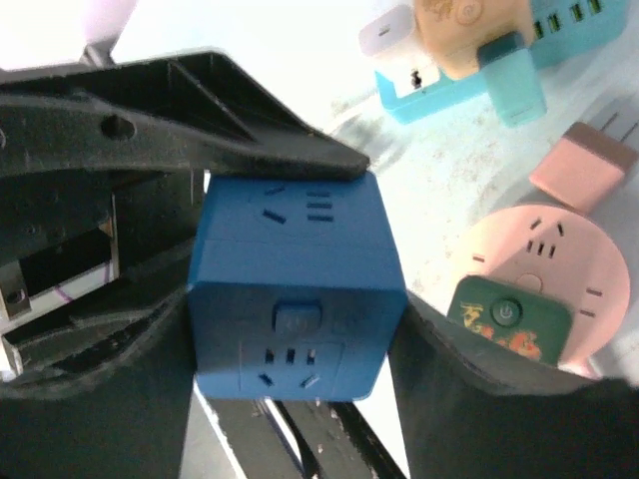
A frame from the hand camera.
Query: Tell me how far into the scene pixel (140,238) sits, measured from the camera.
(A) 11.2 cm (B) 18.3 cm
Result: (B) 18.3 cm
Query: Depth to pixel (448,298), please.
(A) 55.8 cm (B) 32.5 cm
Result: (B) 32.5 cm
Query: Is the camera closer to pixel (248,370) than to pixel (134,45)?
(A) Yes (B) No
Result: (A) Yes
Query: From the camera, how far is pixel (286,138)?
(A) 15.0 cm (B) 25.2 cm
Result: (A) 15.0 cm
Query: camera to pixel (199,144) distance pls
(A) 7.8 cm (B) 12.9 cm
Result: (B) 12.9 cm
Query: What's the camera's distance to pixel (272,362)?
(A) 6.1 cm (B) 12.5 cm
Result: (B) 12.5 cm
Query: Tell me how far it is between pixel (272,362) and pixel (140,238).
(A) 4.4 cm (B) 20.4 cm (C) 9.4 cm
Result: (C) 9.4 cm
